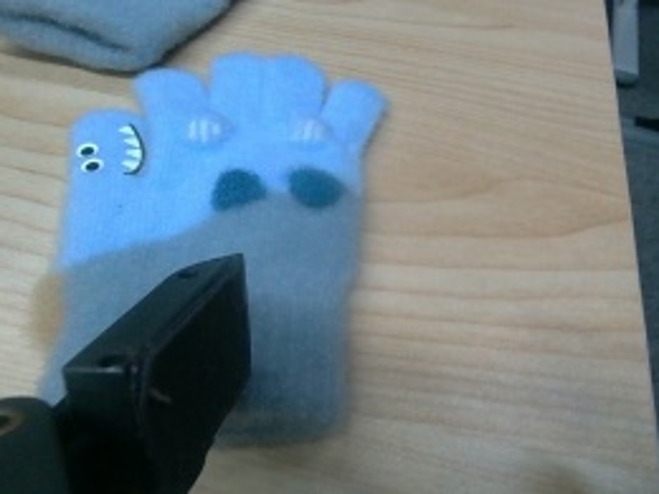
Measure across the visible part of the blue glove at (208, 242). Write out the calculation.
Real span: about 7.2 cm
Opposite edges: (62, 224), (358, 262)
Span in pixels = sqrt((358 - 62)^2 + (262 - 224)^2) = 298 px
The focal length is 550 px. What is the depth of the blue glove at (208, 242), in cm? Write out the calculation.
Distance = focal length * real span / span in pixels = 550 * 7.2 / 298 = 13.3 cm
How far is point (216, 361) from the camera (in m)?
0.082
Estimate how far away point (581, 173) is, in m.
0.177
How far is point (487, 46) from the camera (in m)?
0.219
